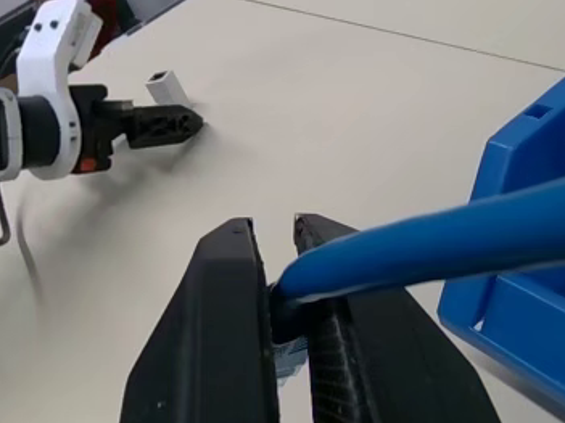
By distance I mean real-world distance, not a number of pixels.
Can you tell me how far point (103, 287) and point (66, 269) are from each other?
4.4cm

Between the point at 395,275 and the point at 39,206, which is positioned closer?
the point at 395,275

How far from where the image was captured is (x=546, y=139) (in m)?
0.192

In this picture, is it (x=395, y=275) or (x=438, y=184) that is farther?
(x=438, y=184)

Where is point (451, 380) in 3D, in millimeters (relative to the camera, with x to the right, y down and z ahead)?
(17, 17, 66)

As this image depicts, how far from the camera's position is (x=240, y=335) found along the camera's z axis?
68 millimetres

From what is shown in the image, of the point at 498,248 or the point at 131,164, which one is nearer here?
the point at 498,248

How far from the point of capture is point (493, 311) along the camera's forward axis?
0.194 metres

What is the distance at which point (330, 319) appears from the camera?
0.237 feet

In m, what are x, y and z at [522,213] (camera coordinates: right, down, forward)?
(0.020, 0.000, 0.055)

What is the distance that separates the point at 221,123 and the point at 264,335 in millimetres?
399

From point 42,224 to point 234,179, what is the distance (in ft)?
0.504

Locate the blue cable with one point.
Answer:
[541,214]

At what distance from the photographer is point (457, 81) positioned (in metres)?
0.378

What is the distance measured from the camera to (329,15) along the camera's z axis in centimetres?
52.6

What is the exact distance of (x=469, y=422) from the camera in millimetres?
64

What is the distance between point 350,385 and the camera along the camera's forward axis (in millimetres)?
64

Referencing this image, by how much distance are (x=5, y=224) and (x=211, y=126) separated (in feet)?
0.563
